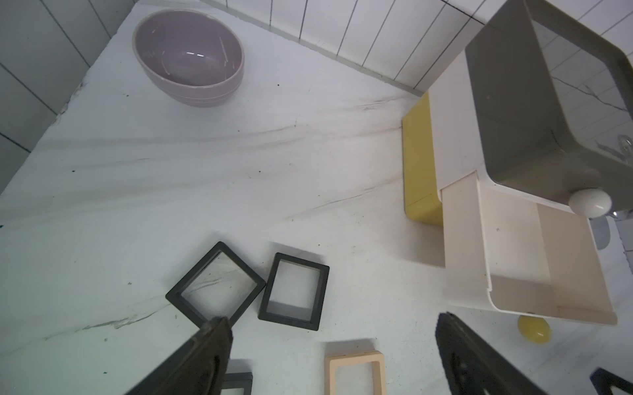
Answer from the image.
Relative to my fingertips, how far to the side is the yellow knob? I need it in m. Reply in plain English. The horizontal offset in the image from the tool tip to the yellow knob is 0.315 metres right.
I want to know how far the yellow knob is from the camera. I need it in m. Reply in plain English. The image puts the yellow knob at a depth of 0.335 metres.
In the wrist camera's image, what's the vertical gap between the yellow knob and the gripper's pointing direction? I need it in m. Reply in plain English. On the wrist cam picture, the yellow knob is away from where the fingers aim, vertically, by 0.230 metres down.
